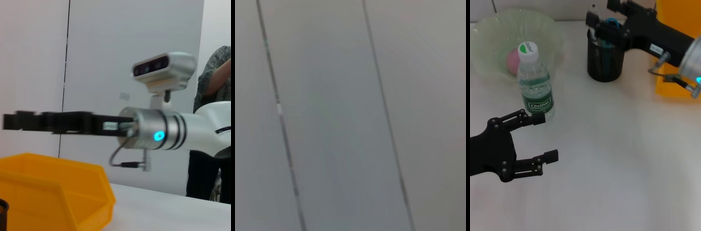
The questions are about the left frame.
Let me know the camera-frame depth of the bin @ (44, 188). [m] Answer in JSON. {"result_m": 0.45}
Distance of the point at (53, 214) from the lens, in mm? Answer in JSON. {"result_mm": 445}
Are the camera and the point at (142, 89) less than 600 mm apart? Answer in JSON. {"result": false}
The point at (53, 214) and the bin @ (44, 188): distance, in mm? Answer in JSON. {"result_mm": 40}
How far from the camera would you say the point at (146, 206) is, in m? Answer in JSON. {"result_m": 0.70}
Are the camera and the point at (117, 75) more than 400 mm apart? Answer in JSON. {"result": true}
